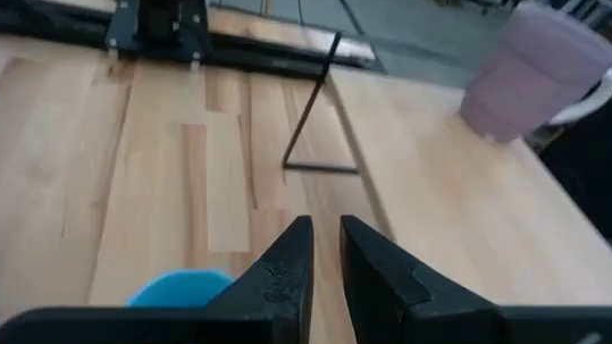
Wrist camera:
The z-distance from the camera to point (x=430, y=202) is 26.0 centimetres.
From the viewpoint of this photo, point (x=496, y=183) is 30.4 centimetres away.
The camera sees point (x=454, y=50) at a depth of 321.6 centimetres.
Of point (x=429, y=93) and point (x=343, y=10), the one farther from the camera is point (x=343, y=10).
Measured from the camera, the closer of point (x=610, y=194) and point (x=154, y=142) is point (x=154, y=142).
